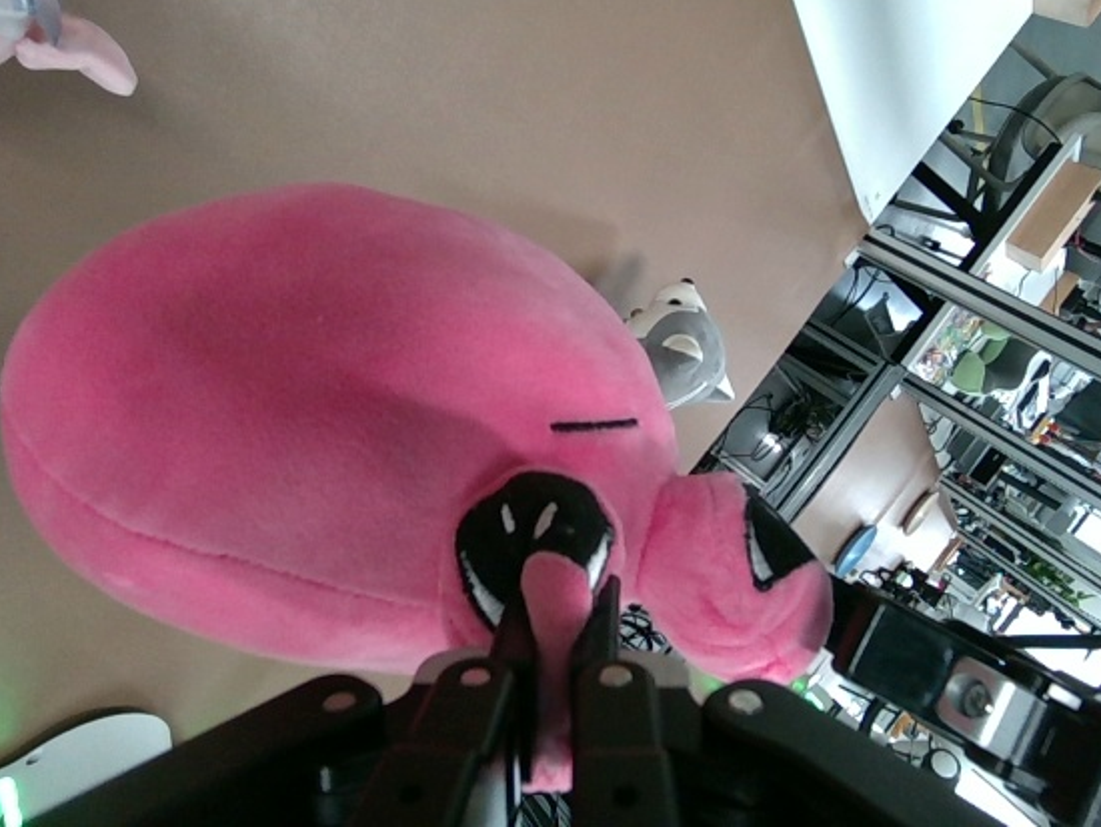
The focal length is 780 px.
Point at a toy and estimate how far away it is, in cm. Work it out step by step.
Position in the image: (305, 405)
Opposite edges: (0, 422), (672, 436)
Span in the image = √((672 - 0)² + (436 - 422)²) = 672 px
Actual span ≈ 15.1 cm
Depth = focal length · actual span / span in the image = 780 · 15.1 / 672 = 17.5 cm
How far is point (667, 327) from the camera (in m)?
0.748
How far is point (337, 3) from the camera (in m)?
0.482
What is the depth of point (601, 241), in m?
0.769
